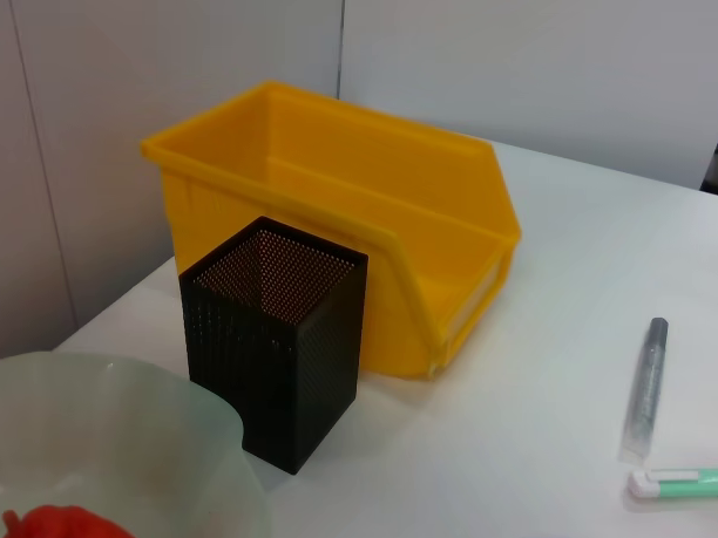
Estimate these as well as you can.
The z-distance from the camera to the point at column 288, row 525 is 37 centimeters.
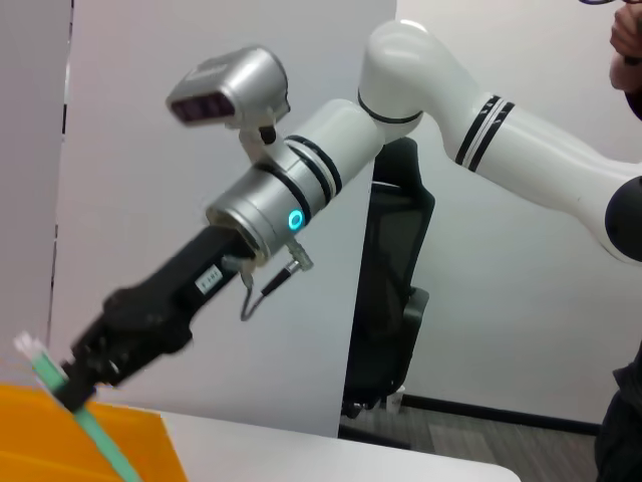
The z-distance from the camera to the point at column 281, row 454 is 73 centimeters.
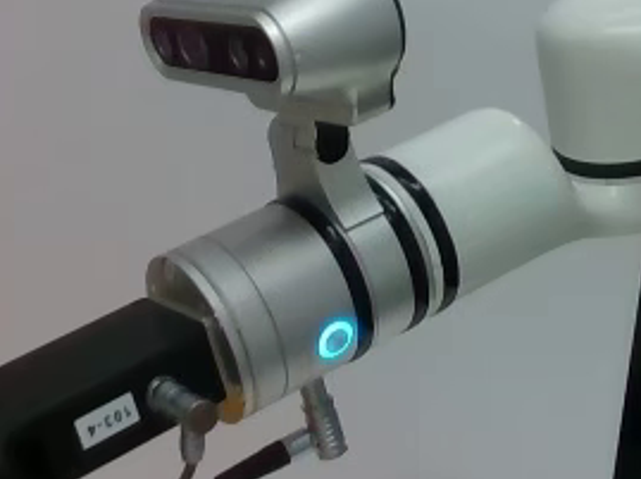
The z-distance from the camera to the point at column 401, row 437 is 84 centimeters.
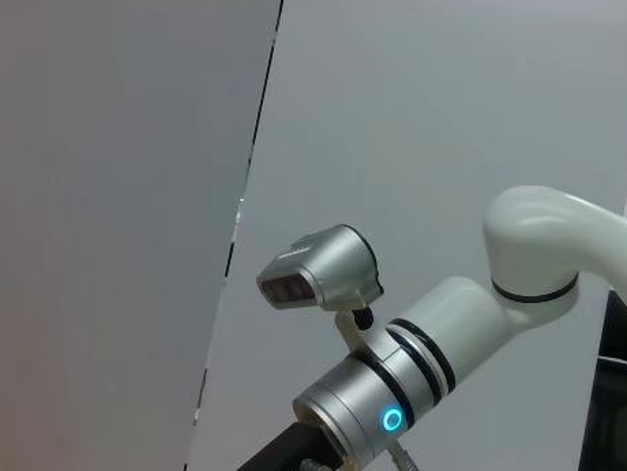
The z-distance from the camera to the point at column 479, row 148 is 88 centimeters.
